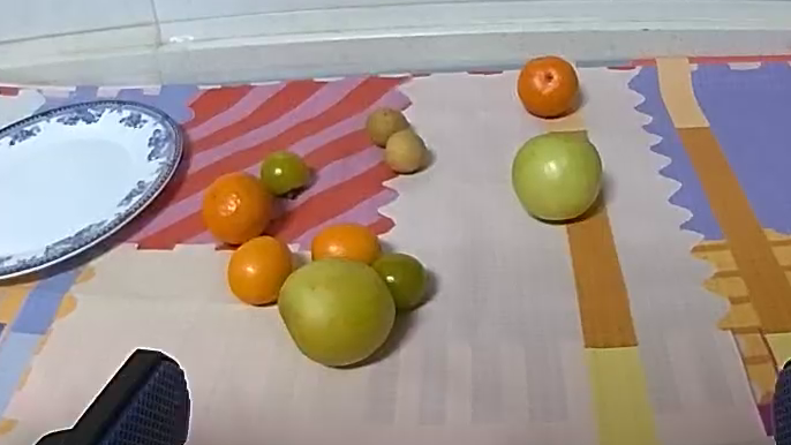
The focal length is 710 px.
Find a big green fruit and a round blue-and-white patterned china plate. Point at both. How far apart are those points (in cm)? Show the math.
Big green fruit: at (557, 170), depth ≈ 37.8 cm
Round blue-and-white patterned china plate: at (51, 186), depth ≈ 44.2 cm
Offset in the image plane ≈ 34.8 cm
Depth offset = 44.2 - 37.8 = 6.4 cm
Straight-line distance = sqrt(offset in the image plane^2 + depth offset^2) = sqrt(34.8^2 + 6.4^2) = 35.4 cm
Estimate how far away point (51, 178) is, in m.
0.451
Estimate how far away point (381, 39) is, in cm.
53.0
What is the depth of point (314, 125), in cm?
50.0
